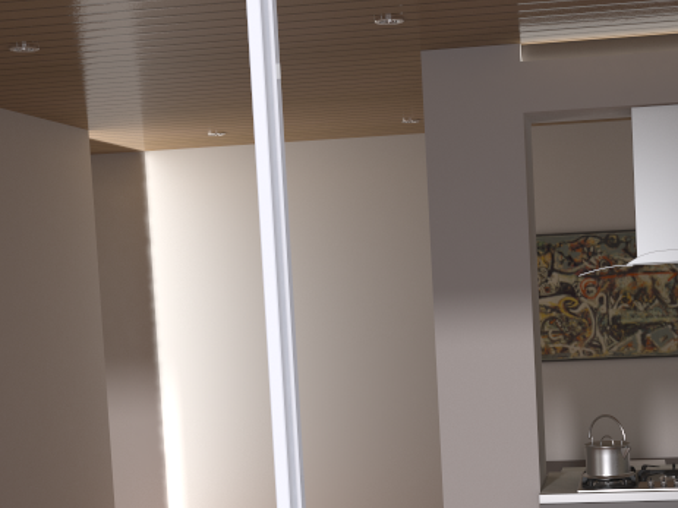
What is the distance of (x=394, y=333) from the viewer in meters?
8.28

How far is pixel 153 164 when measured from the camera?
8650mm

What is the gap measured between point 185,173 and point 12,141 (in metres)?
2.13

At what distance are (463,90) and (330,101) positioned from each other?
1.52 metres

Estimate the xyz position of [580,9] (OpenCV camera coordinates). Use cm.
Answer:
(85, -85, 457)

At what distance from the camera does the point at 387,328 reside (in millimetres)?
8293

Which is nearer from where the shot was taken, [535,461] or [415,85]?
[535,461]

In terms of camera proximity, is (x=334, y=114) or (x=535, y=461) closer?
(x=535, y=461)

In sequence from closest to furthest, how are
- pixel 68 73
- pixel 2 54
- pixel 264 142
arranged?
pixel 264 142
pixel 2 54
pixel 68 73

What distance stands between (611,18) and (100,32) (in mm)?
1817

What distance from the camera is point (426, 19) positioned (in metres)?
4.66

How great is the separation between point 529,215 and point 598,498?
1173 mm

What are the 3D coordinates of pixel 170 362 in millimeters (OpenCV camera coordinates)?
(-1097, 714, 8612)

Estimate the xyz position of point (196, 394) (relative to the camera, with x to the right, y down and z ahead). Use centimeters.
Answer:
(-93, 92, 857)

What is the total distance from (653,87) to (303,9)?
150 centimetres

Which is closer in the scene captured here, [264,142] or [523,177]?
[264,142]

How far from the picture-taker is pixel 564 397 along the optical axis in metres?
8.04

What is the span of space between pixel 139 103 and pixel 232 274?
2243 millimetres

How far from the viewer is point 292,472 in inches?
74.1

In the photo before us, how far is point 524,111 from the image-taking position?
17.0 feet

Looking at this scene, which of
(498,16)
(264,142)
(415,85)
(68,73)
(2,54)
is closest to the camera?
(264,142)

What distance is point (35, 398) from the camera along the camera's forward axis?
657 centimetres

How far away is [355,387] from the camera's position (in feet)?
27.4
